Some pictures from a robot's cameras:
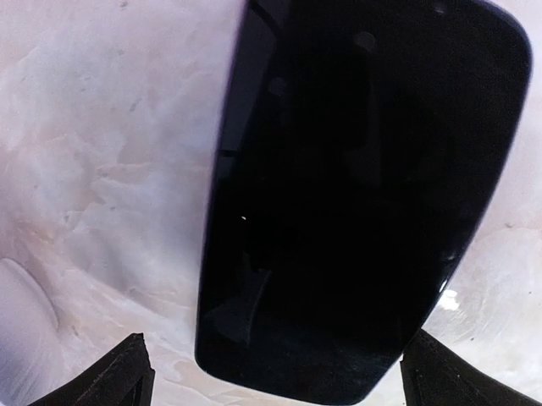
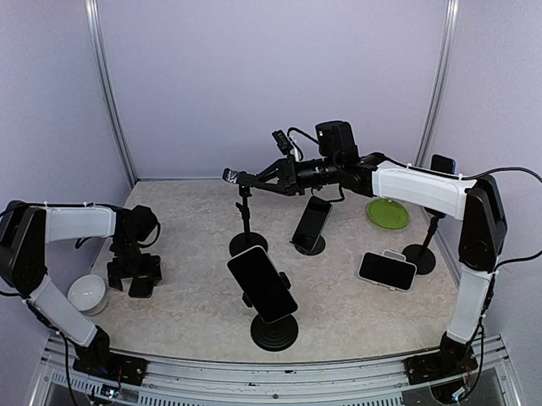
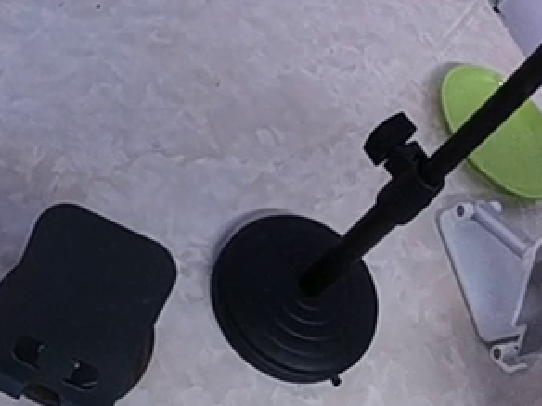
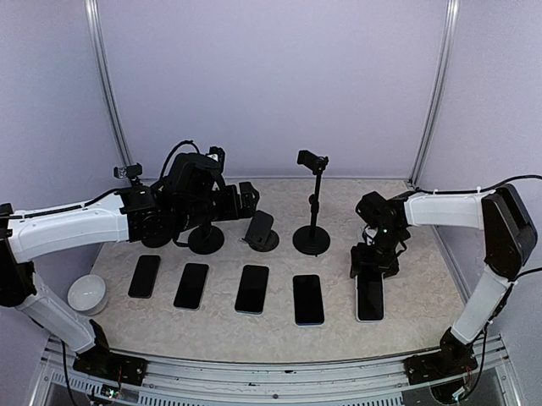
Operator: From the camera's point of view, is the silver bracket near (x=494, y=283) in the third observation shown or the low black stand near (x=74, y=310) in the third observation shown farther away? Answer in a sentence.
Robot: The silver bracket is farther.
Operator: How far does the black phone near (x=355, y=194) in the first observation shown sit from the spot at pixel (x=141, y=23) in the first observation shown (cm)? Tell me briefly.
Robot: Around 7.7 centimeters.
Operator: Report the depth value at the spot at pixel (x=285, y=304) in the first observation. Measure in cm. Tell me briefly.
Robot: Depth: 9.4 centimeters.
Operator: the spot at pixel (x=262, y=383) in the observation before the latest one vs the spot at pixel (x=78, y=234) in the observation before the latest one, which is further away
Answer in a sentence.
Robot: The farther one is the spot at pixel (x=262, y=383) in the observation before the latest one.
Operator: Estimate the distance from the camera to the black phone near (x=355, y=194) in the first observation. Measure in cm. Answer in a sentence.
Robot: The camera is 7.7 centimeters from the black phone near (x=355, y=194) in the first observation.
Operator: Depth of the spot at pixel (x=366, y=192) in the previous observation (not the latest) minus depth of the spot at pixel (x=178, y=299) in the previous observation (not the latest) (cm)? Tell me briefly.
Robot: By about 11.1 centimeters.
